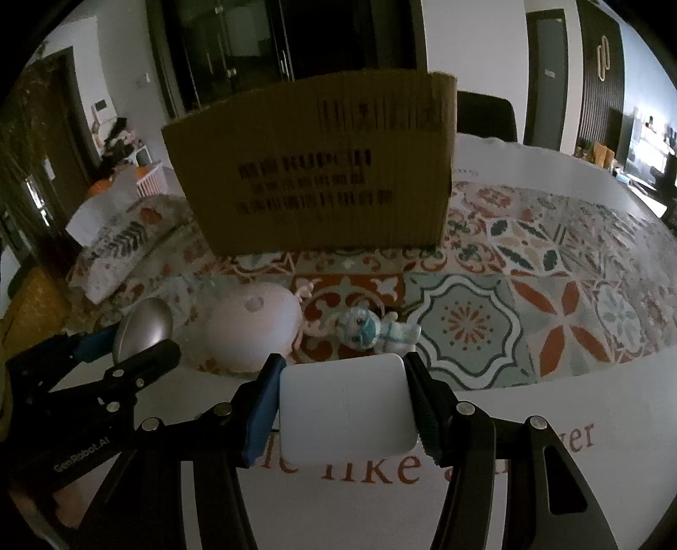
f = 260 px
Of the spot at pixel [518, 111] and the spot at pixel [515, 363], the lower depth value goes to the spot at pixel [515, 363].
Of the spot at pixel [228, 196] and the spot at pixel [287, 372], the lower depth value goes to the spot at pixel [287, 372].
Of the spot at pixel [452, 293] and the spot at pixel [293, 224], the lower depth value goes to the spot at pixel [452, 293].
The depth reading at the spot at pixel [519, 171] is 34 cm.
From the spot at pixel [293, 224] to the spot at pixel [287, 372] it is 15 cm.
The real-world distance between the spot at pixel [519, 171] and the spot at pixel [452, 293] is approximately 34 cm.
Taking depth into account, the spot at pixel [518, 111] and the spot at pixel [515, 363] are 157 cm apart.
